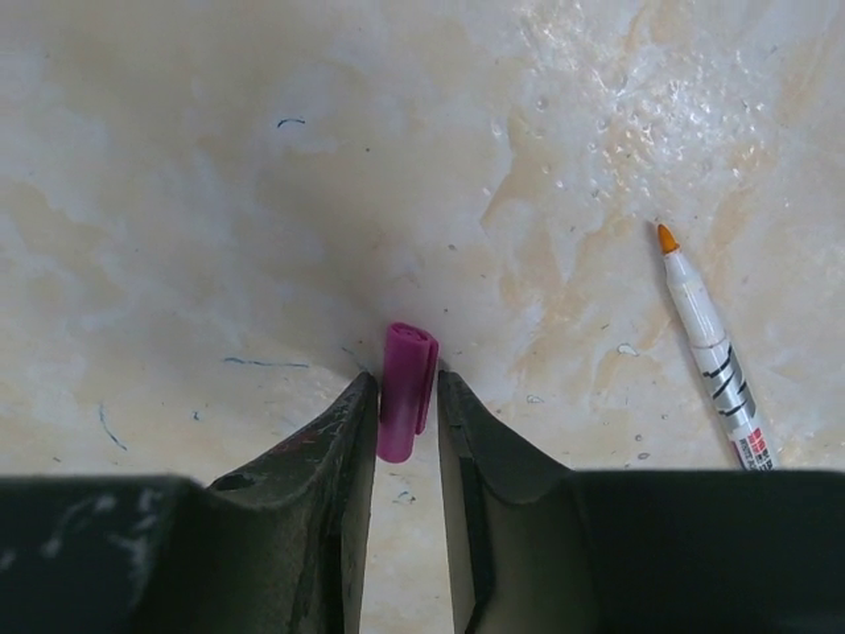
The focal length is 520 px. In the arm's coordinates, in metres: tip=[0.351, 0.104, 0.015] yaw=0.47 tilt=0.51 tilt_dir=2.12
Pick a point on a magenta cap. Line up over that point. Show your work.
Magenta cap: at (412, 349)
Going straight down, the gripper lands at: (409, 391)
Offset right in the picture: about 0.001 m
Offset up in the picture: about 0.015 m
Picture right, in the arm's axes = (cos(yaw), sin(yaw)) = (cos(0.47), sin(0.47)) = (0.892, 0.453)
Picture up, in the arm's axes = (-sin(yaw), cos(yaw)) = (-0.453, 0.892)
Move = offset right * picture right + offset up * picture up = 0.001 * (0.892, 0.453) + 0.015 * (-0.453, 0.892) = (-0.006, 0.014) m
New position = tip + move = (0.351, 0.104) + (-0.006, 0.014) = (0.345, 0.118) m
Length of the move = sqrt((-0.006)^2 + 0.014^2) = 0.015 m
Lined up already (within 0.02 m)? 0.015 < 0.02, so yes
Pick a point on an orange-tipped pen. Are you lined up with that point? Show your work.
Orange-tipped pen: at (670, 245)
Going straight down, the gripper lands at: (409, 391)
Offset right in the picture: about 0.065 m
Offset up in the picture: about 0.044 m
Picture right, in the arm's axes = (cos(yaw), sin(yaw)) = (cos(0.47), sin(0.47)) = (0.892, 0.453)
Picture up, in the arm's axes = (-sin(yaw), cos(yaw)) = (-0.453, 0.892)
Move = offset right * picture right + offset up * picture up = 0.065 * (0.892, 0.453) + 0.044 * (-0.453, 0.892) = (0.038, 0.069) m
New position = tip + move = (0.351, 0.104) + (0.038, 0.069) = (0.389, 0.173) m
Length of the move = sqrt(0.038^2 + 0.069^2) = 0.079 m
Lined up (within 0.02 m)? 0.079 >= 0.02, so no
